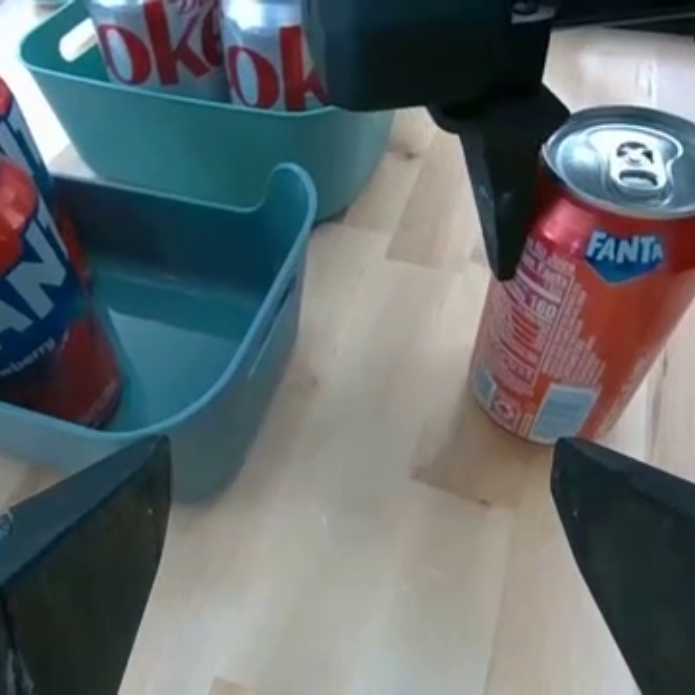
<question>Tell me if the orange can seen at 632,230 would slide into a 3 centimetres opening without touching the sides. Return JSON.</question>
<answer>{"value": false}</answer>
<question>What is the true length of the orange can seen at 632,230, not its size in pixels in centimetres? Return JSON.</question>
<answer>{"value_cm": 12.5}</answer>
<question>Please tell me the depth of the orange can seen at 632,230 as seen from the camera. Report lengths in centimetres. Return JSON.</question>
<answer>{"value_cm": 17.1}</answer>
